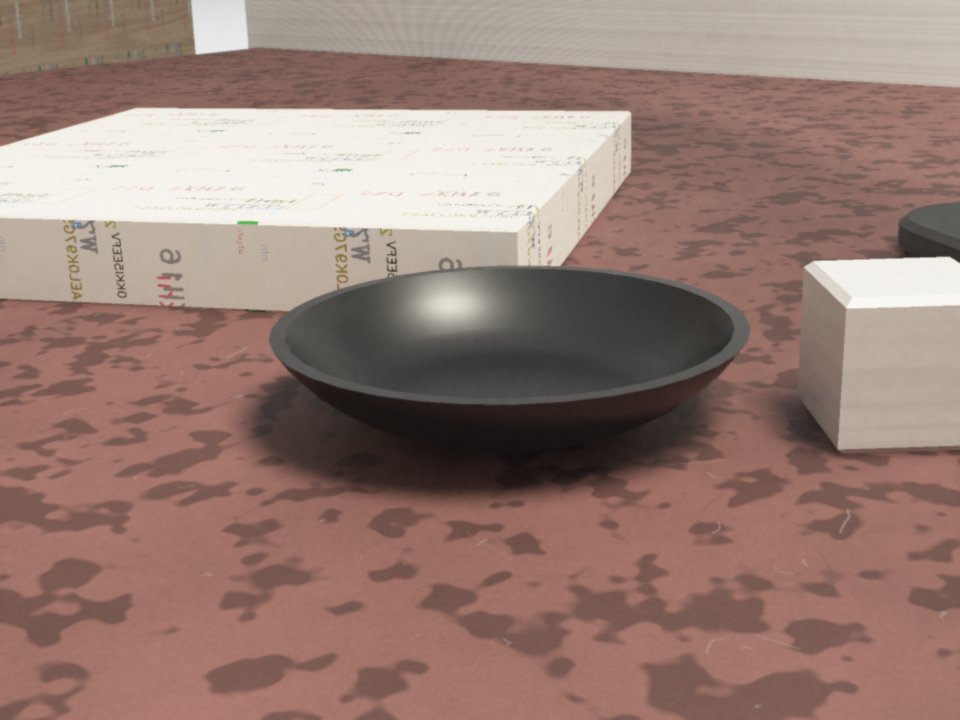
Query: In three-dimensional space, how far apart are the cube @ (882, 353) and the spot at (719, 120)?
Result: I get 42.5 cm.
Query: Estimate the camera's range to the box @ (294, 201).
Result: Close to 35.6 cm.
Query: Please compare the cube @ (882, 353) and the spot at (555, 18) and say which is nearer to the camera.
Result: It looks like the cube @ (882, 353) is nearer.
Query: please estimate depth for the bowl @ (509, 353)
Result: Roughly 28.9 cm.
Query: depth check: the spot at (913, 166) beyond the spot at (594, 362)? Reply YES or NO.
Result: YES
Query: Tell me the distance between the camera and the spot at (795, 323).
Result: Estimated at 31.9 cm.
